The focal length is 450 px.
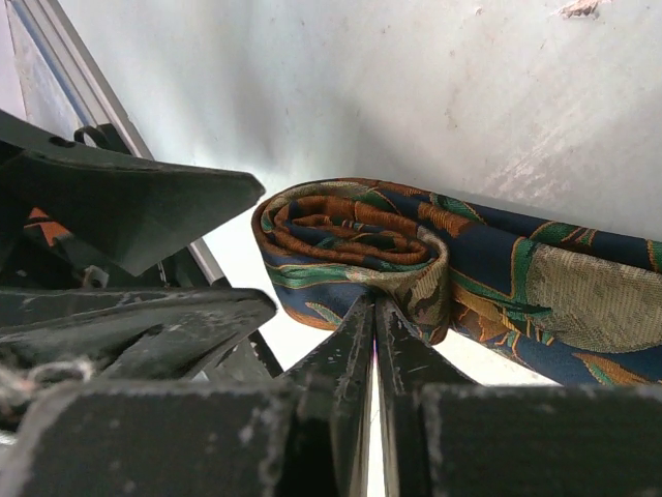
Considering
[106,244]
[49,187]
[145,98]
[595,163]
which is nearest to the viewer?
[595,163]

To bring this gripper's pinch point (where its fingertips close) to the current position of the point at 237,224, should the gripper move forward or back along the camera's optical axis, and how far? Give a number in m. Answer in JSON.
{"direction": "forward", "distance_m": 0.113}

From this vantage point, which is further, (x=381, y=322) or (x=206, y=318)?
(x=206, y=318)

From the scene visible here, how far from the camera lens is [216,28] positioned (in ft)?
0.676

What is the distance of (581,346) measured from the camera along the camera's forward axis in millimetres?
109

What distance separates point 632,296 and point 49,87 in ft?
1.683

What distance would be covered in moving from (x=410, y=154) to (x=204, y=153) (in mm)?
152

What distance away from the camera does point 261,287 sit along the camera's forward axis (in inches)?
10.55

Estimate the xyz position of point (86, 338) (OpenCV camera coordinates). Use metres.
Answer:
(-0.073, 0.027, 0.140)

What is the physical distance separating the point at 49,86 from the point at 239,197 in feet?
1.159

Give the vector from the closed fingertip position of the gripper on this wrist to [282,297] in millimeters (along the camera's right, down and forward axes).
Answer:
(-31, -1, 12)

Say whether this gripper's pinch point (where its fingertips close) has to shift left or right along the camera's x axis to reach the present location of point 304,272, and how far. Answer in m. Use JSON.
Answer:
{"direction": "left", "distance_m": 0.023}

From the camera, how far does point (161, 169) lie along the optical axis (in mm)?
192

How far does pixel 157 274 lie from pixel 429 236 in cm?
25.1

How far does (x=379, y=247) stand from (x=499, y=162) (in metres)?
0.047

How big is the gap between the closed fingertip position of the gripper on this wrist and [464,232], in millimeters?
40

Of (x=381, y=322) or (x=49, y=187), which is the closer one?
(x=381, y=322)

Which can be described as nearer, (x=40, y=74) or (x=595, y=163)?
(x=595, y=163)

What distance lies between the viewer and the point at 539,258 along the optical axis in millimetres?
107

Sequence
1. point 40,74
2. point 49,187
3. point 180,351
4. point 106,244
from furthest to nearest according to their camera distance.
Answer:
point 40,74, point 106,244, point 49,187, point 180,351

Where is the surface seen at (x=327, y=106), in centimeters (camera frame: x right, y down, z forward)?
(-0.1, -5.4, 16.9)

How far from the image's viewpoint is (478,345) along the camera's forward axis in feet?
0.504

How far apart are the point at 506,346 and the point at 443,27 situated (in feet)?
0.318

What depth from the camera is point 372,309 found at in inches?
4.95

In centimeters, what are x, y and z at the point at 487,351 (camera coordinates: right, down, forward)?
(5.5, 3.6, 15.1)

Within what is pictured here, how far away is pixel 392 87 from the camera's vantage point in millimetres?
142

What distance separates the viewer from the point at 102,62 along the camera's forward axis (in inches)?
12.89
